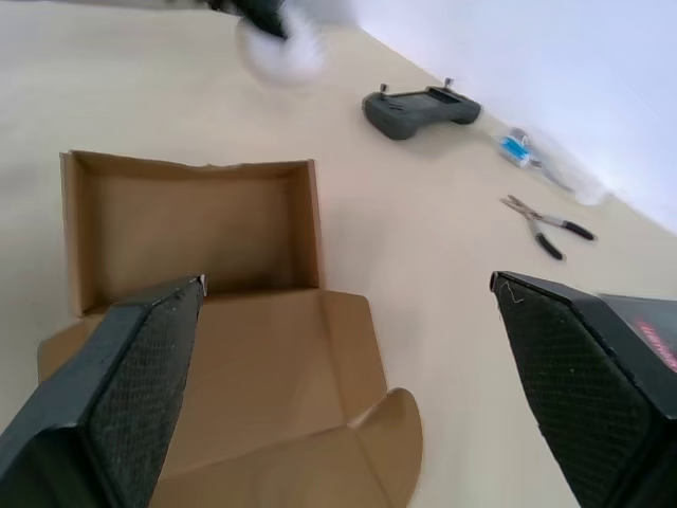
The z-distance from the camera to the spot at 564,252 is 46.6 centimeters.
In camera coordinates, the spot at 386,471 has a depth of 23.3 centimeters.
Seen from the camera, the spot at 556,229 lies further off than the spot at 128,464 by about 43.8 centimeters.
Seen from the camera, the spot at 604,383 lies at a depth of 6.3 centimeters.
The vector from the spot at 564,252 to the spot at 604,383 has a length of 46.1 centimeters.
